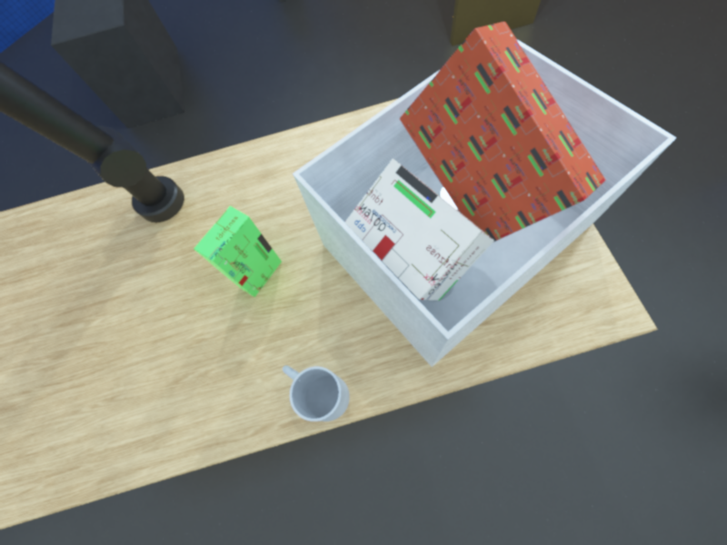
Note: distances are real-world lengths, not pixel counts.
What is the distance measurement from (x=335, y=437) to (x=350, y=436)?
0.051 metres

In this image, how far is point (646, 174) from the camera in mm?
1558

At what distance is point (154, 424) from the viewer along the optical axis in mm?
612

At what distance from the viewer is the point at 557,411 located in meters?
1.252

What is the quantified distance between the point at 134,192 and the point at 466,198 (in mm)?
606

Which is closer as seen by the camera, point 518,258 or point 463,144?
point 463,144

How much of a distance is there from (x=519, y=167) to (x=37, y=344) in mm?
862

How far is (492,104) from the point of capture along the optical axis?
0.397m

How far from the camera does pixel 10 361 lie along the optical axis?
0.677 m

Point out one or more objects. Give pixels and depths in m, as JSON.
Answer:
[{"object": "box", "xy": [416, 232], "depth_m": 0.443}, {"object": "mug", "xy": [317, 393], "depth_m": 0.603}]

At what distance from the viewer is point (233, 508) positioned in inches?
48.47

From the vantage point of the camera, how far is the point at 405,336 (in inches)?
24.39

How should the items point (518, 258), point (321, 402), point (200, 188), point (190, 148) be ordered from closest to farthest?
1. point (321, 402)
2. point (518, 258)
3. point (200, 188)
4. point (190, 148)

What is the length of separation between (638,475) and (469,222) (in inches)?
49.95

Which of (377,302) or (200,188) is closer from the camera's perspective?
(377,302)

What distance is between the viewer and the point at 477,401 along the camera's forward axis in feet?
4.219

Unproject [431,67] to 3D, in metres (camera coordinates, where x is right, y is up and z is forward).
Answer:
(0.349, 1.056, 1.902)

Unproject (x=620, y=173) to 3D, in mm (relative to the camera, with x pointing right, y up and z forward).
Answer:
(390, 151, 560)
